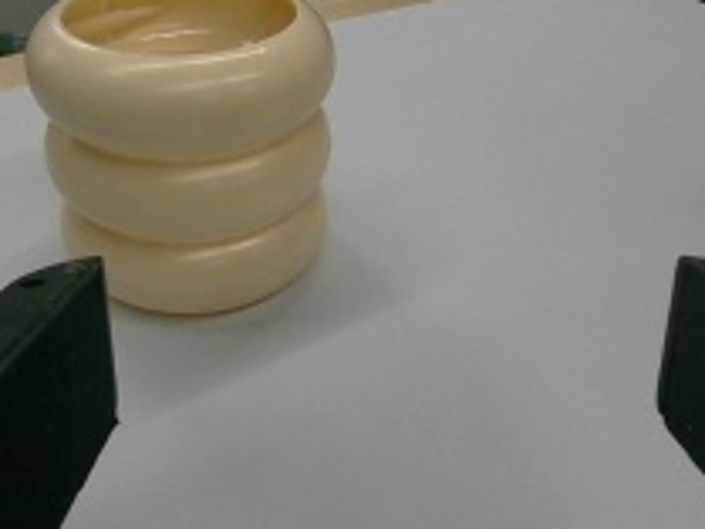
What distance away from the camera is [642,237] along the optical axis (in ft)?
1.068

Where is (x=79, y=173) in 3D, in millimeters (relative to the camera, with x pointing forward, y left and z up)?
(232, 88, 29)

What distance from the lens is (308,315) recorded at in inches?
10.62

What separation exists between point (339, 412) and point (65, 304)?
6.33 inches

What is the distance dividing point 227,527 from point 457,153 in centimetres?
23.2

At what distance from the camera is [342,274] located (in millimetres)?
290

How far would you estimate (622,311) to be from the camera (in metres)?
0.285

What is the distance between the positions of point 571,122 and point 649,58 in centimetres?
12.1

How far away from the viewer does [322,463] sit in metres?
0.219

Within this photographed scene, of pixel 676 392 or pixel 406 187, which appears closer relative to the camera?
pixel 676 392

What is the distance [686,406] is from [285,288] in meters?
0.199

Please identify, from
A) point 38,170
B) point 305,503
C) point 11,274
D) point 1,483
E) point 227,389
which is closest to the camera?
point 1,483

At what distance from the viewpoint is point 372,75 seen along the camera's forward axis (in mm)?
439

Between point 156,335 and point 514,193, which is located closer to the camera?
point 156,335

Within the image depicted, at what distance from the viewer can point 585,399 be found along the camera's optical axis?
248mm

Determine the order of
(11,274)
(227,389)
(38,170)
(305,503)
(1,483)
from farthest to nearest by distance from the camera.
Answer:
(38,170)
(11,274)
(227,389)
(305,503)
(1,483)

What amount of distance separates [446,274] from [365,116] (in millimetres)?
135

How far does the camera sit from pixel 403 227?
31.8 cm

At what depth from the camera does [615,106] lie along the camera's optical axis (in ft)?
1.395

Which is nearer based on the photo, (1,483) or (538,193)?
(1,483)

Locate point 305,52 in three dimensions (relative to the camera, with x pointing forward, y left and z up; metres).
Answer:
(0.230, 0.015, 0.068)

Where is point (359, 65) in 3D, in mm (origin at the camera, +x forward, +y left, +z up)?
(449, -4, 123)

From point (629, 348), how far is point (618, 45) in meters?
0.302
